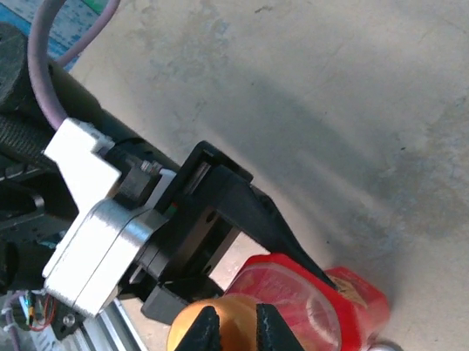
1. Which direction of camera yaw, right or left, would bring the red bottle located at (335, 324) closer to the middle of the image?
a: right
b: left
a
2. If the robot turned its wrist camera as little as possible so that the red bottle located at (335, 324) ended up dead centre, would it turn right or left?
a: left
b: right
b
